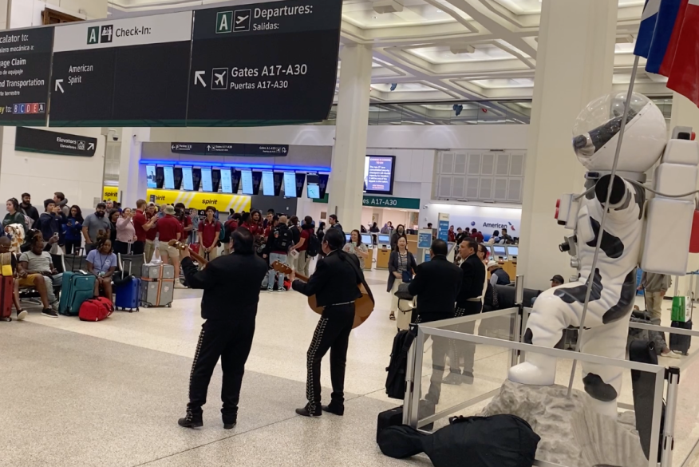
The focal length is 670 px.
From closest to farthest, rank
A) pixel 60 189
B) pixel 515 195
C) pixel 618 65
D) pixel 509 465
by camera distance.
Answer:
pixel 509 465
pixel 60 189
pixel 618 65
pixel 515 195

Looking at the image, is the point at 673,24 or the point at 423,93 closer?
the point at 673,24

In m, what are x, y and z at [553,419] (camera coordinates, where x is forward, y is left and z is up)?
(4.56, -1.38, -1.26)

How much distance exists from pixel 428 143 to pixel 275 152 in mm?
6873

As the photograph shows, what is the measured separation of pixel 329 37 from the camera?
628 centimetres

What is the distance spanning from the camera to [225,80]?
272 inches

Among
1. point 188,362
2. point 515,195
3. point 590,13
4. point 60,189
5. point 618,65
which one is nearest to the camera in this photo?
point 188,362

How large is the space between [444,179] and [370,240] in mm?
5810

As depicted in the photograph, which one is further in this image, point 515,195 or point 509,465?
point 515,195

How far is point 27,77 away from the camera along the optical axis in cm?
838

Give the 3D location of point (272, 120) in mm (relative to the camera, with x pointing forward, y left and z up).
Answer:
(6532, 748, 1102)

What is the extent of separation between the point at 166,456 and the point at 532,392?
2542mm

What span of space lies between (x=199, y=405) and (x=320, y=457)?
3.47 ft

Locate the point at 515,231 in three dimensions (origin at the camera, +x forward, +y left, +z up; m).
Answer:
(27.98, -6.90, 0.10)

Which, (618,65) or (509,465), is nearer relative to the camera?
(509,465)

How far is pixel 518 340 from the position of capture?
6.09 m

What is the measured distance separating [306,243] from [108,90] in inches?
327

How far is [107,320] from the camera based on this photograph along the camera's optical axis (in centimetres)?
956

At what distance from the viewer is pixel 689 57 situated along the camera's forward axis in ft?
15.2

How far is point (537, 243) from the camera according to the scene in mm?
9783

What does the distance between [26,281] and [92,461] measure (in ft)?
20.1

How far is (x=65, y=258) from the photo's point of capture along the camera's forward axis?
34.6ft

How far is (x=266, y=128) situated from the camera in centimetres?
2977
